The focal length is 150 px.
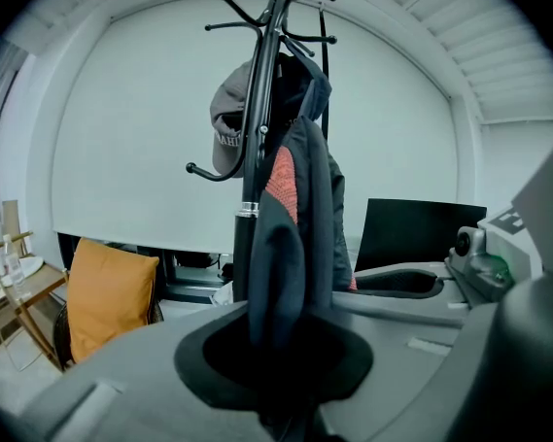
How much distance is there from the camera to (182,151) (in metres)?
0.52

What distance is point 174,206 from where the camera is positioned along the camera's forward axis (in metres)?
0.55

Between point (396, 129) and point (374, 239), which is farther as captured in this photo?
point (396, 129)

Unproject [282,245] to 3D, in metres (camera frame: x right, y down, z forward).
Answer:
(0.004, 0.015, 0.088)

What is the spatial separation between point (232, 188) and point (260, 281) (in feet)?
1.84

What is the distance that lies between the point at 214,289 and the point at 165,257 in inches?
14.88

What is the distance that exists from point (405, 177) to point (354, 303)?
106.7 centimetres

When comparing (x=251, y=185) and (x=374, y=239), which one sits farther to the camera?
(x=374, y=239)

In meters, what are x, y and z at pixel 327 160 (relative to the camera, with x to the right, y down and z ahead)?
(0.041, -0.049, 0.112)

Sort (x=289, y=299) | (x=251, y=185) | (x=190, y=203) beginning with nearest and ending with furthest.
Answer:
1. (x=289, y=299)
2. (x=251, y=185)
3. (x=190, y=203)

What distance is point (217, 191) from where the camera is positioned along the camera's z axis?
577 mm

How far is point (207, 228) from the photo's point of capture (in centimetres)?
58.6

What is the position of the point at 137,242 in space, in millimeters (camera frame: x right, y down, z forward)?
(-646, 90, 523)

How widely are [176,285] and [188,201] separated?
0.59 m

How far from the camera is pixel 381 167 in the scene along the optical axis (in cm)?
69.7

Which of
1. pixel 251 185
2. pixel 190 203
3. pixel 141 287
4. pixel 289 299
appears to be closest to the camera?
pixel 289 299

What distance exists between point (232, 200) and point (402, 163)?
1016 mm

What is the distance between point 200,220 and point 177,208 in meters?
0.12

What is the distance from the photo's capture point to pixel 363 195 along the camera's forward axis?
0.69m

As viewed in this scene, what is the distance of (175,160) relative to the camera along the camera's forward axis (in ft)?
1.72

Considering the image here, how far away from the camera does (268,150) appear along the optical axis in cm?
21.4

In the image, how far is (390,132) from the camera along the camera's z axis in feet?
2.25

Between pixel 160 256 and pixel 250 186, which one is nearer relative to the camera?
pixel 250 186
